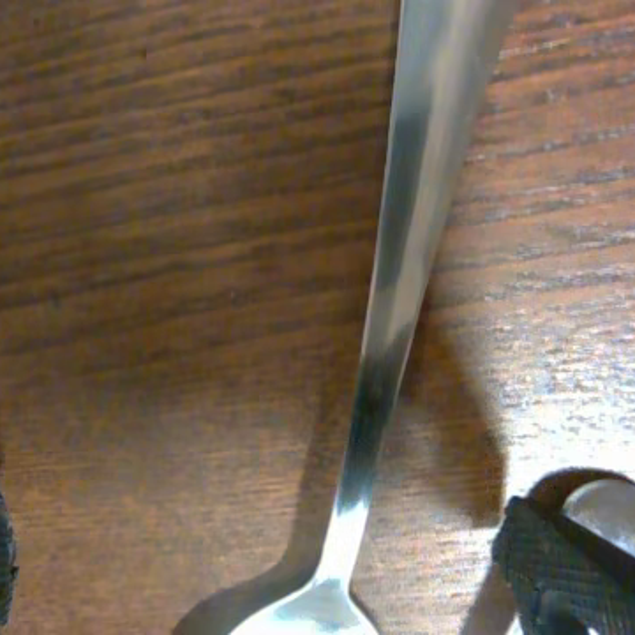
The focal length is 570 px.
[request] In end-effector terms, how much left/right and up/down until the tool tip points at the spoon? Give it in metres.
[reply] Right: 0.029 meters; up: 0.075 meters.
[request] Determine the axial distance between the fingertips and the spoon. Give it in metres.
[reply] 0.019 meters.
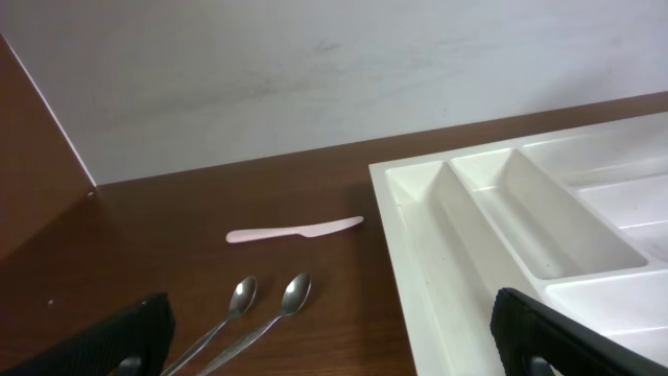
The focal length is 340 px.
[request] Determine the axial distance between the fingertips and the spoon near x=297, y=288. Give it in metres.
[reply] 0.171 meters.
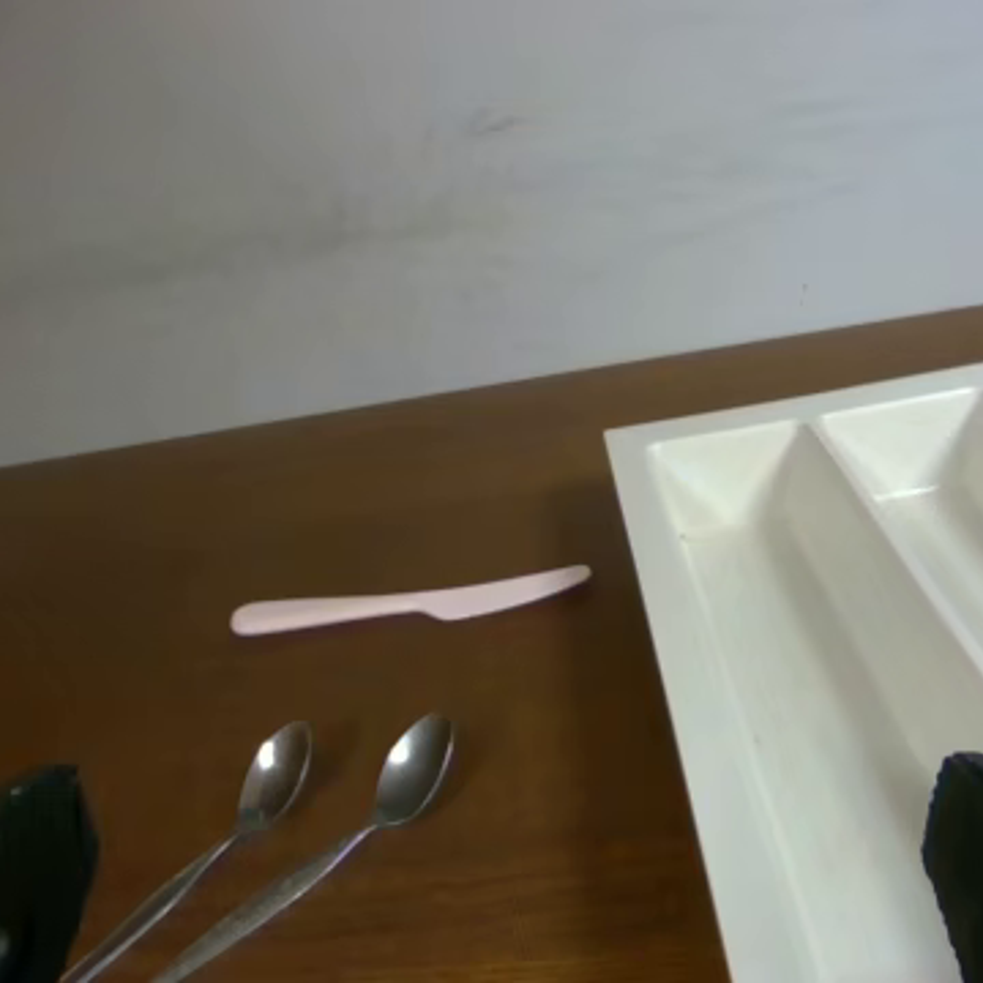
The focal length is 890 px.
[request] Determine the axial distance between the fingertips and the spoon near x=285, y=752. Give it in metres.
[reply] 0.190 meters.
